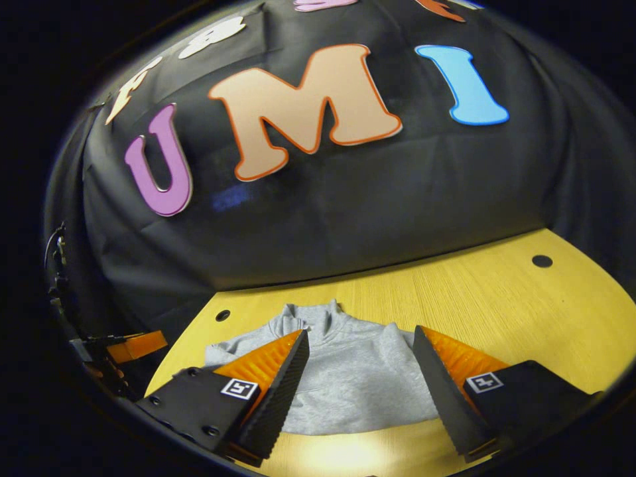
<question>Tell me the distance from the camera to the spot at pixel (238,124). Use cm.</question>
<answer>37.6 centimeters.</answer>
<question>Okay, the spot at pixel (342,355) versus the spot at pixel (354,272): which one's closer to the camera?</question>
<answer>The spot at pixel (342,355).</answer>
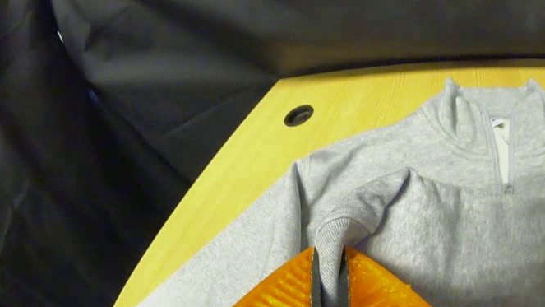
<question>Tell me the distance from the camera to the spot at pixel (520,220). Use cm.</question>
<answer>13.7 centimeters.</answer>
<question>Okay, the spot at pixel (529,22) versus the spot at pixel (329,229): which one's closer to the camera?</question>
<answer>The spot at pixel (329,229).</answer>
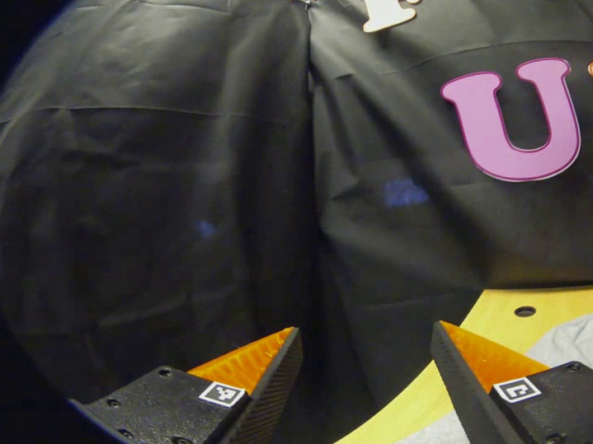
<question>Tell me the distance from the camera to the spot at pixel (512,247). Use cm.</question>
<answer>46.7 centimeters.</answer>
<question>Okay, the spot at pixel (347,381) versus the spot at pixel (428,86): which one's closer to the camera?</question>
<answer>The spot at pixel (428,86).</answer>
